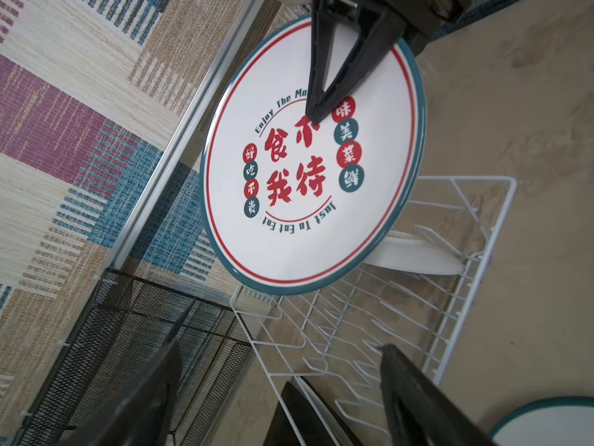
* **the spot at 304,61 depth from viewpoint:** 19.8 cm
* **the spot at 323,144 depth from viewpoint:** 18.7 cm
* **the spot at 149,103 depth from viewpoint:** 46.6 cm
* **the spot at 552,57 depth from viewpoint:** 37.9 cm
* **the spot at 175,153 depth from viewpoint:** 46.3 cm
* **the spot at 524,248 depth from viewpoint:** 31.2 cm
